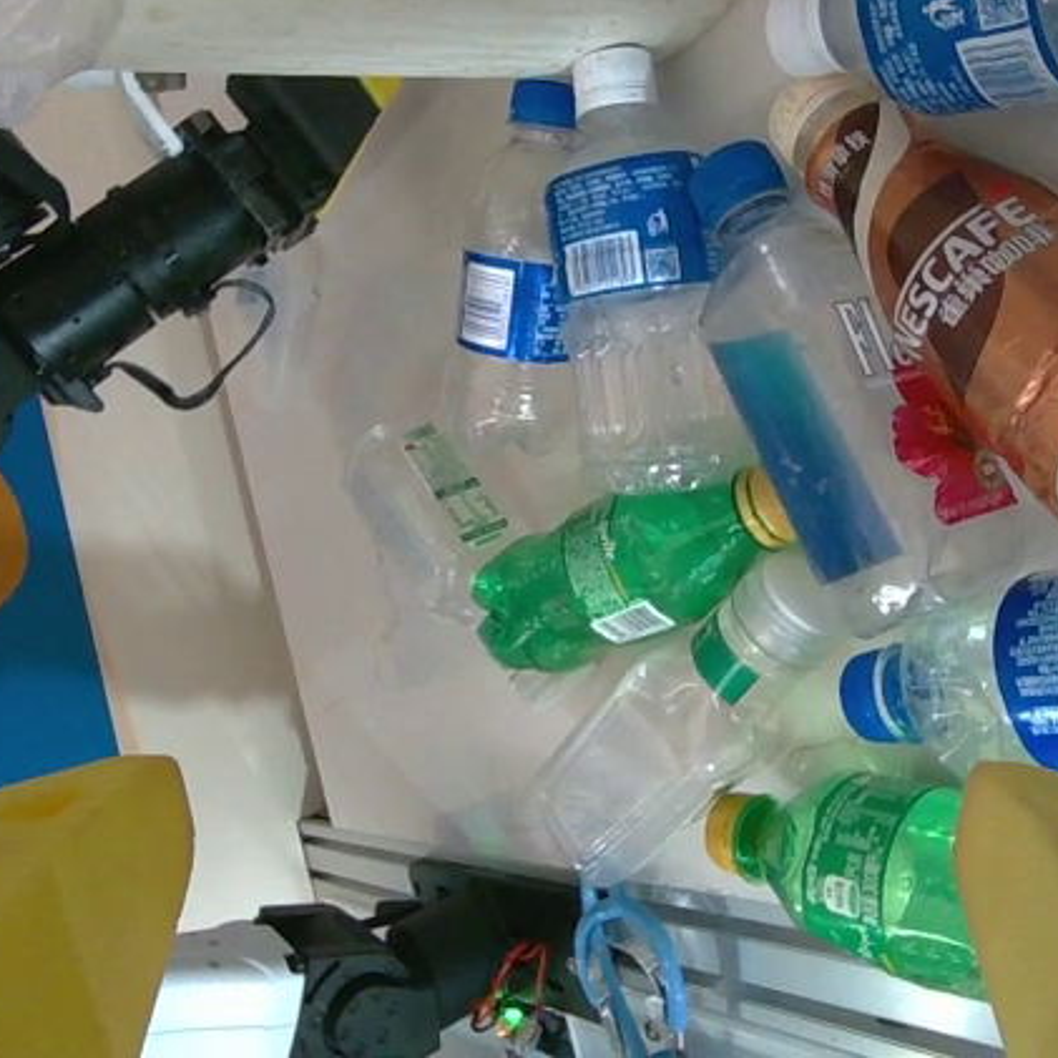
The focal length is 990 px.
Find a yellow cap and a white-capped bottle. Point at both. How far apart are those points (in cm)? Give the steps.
Yellow cap: pixel (762, 516), depth ≈ 35.2 cm
White-capped bottle: pixel (634, 260), depth ≈ 34.5 cm
Offset in the image plane ≈ 10.1 cm
Depth offset = 35.2 - 34.5 = 0.7 cm
Distance = sqrt(offset in the image plane^2 + depth offset^2) = sqrt(10.1^2 + 0.7^2) = 10.1 cm
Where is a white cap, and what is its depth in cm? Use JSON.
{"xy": [797, 38], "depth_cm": 28.6}
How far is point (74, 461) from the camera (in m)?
0.810
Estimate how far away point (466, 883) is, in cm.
60.2
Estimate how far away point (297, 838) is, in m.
0.845
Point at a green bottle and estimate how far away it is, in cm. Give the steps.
Location: (853, 855)
Edge pixels: (839, 945), (867, 774)
Apparent size = sqrt((867 - 839)^2 + (945 - 774)^2) = 173 px
Actual size ≈ 5.3 cm
Distance from the camera = focal length * actual size / apparent size = 990 * 5.3 / 173 = 30.3 cm
